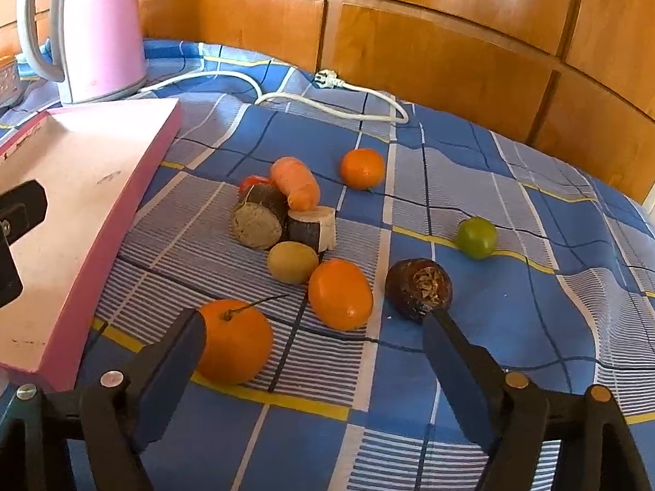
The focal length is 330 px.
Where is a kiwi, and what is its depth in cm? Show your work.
Pixel: (291, 261)
Edge pixels: (293, 241), (293, 284)
Span in the image = 284 - 241 = 43 px
Real span ~ 2.4 cm
Distance = focal length * real span / span in the image = 330 * 2.4 / 43 = 18.4 cm
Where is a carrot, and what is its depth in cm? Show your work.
Pixel: (291, 176)
Edge pixels: (282, 193), (311, 173)
Span in the image = sqrt((311 - 282)**2 + (193 - 173)**2) = 35 px
Real span ~ 2.4 cm
Distance = focal length * real span / span in the image = 330 * 2.4 / 35 = 22.6 cm
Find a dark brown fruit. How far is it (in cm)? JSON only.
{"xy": [419, 287], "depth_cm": 17.8}
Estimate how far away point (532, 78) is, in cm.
41.7
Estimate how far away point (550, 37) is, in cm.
36.4
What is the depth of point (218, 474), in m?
0.100
